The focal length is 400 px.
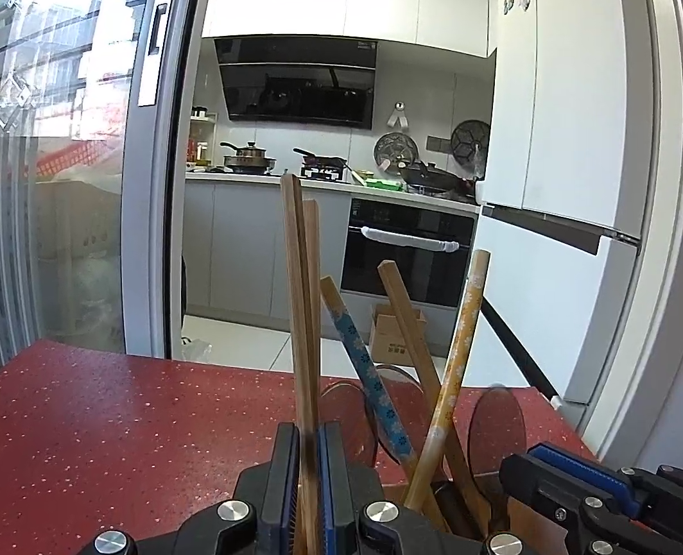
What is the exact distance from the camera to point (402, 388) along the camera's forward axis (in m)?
0.159

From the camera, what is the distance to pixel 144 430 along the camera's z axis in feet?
1.066

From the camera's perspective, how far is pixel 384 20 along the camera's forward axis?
169.4cm

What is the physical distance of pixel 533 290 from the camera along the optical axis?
766mm

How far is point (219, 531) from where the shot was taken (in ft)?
0.211

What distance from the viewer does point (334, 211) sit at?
184.3cm

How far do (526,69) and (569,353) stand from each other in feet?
2.535

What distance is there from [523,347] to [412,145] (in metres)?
1.690

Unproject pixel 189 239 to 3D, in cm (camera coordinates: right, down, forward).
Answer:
(-78.0, -21.1, 195.0)

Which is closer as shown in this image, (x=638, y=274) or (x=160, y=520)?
(x=160, y=520)

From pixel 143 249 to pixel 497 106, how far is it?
1.184m

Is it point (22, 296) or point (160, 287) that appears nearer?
point (160, 287)

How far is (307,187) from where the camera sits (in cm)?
182.8

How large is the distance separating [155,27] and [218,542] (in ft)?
1.823

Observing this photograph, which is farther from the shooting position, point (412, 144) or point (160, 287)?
point (412, 144)

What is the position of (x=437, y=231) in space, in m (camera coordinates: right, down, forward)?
(0.449, -0.219, 1.821)

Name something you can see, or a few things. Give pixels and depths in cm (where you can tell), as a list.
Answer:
- white fridge [564,150]: 66.4 cm
- wooden chopstick [298,304]: 13.1 cm
- red table [51,471]: 23.9 cm
- sliding glass door [51,150]

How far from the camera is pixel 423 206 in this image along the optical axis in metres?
1.803
